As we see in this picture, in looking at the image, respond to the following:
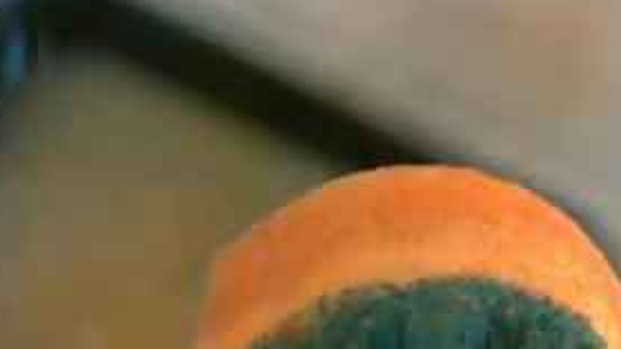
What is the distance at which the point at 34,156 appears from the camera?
192mm

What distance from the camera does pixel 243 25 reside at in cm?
22.2

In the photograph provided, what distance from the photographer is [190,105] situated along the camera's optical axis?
207 millimetres

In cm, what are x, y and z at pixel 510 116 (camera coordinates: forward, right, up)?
(25.0, 7.1, 2.1)

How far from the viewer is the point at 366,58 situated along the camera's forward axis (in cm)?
23.4

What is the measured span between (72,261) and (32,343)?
20 millimetres

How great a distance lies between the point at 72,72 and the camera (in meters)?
0.199

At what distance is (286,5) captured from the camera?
22.7cm

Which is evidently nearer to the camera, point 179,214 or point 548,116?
point 179,214

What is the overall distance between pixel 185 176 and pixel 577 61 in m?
0.155

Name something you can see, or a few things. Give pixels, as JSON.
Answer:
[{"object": "sponge", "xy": [417, 327]}]

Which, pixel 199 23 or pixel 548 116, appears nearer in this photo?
pixel 199 23

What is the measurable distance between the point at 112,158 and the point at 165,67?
2.8 cm

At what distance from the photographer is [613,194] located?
263mm

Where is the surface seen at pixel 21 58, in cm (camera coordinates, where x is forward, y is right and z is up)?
(19.6, -6.9, 2.9)

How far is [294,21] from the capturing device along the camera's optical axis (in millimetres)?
228

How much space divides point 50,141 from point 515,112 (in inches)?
5.82
